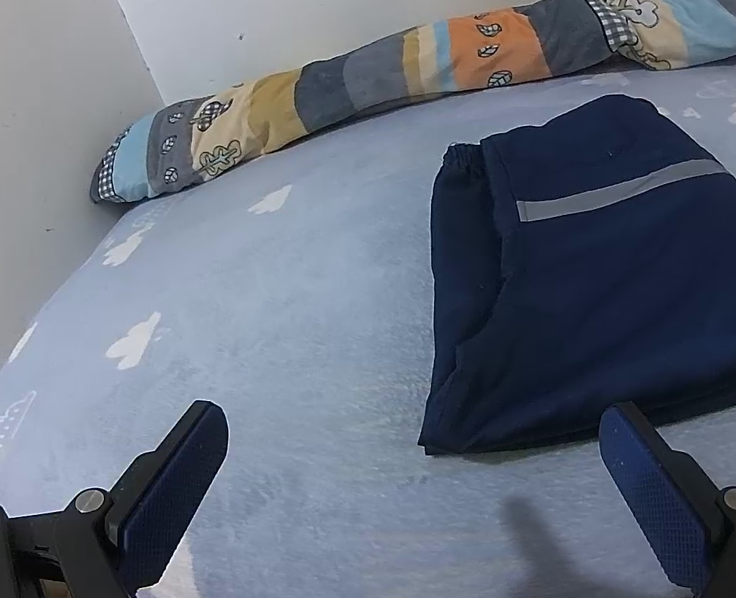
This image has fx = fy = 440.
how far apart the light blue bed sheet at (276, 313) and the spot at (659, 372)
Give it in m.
I'd say 0.343 m.
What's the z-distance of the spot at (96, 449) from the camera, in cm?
It's roughly 37.6 cm from the lens.
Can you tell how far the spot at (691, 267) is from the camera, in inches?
Maybe 8.7 in.
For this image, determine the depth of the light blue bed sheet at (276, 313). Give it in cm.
Estimated at 43.2 cm.
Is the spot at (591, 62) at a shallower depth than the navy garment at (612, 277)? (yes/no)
no
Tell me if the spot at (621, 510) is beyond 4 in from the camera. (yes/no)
yes
